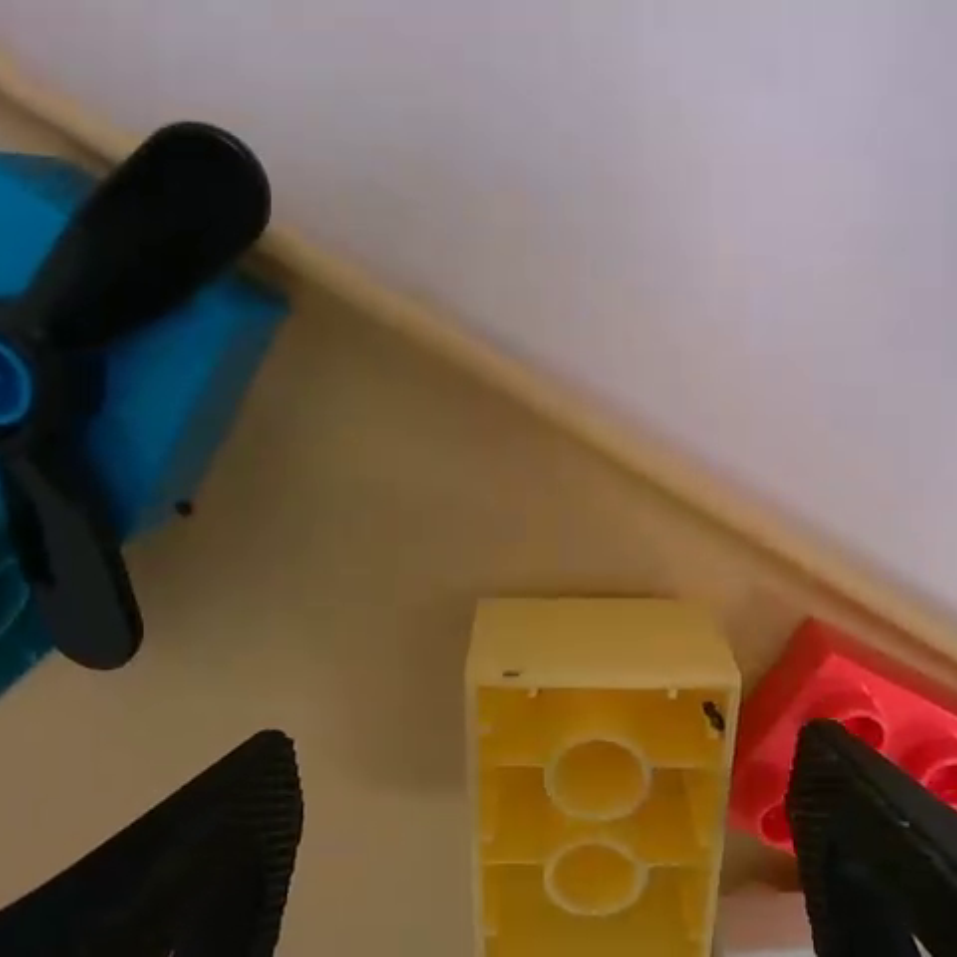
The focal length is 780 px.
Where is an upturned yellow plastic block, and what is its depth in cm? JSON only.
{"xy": [605, 642], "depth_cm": 9.9}
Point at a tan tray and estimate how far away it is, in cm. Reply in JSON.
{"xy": [357, 601], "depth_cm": 11.5}
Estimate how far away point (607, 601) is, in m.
0.11
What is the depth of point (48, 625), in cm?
9.3
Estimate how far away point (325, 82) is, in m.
0.09
